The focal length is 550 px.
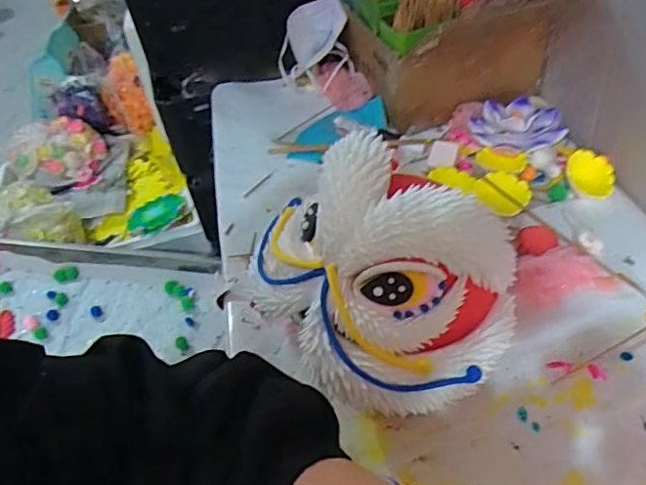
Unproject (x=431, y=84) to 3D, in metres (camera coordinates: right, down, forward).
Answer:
(0.135, -0.196, 0.678)

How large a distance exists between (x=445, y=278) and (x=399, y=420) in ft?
0.385

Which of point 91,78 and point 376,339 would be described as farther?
point 91,78

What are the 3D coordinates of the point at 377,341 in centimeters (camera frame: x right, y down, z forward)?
(3.8, 6.9, 38.2)

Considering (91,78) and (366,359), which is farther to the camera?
(91,78)

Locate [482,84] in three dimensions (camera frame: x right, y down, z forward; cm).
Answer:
(20.4, -20.2, 69.3)

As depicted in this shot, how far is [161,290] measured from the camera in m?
0.944

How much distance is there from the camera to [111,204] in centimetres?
127.4

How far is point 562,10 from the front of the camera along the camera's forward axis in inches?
23.61

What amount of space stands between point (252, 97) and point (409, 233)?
50.8 cm

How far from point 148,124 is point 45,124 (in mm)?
221

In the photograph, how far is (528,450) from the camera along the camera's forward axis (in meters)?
0.389

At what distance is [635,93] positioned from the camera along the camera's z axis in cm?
55.5

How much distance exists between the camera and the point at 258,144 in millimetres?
719

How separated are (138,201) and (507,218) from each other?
93.6 cm

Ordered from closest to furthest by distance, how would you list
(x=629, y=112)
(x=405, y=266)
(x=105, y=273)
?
(x=405, y=266) < (x=629, y=112) < (x=105, y=273)

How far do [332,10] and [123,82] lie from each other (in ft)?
2.582

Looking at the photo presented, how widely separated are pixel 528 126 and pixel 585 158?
0.253 ft

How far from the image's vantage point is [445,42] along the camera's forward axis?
1.994 feet

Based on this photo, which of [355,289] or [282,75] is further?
[282,75]

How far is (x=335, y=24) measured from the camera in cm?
76.3

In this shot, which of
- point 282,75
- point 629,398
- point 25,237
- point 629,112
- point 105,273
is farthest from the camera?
point 25,237

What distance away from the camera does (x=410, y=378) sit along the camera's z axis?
0.381 metres
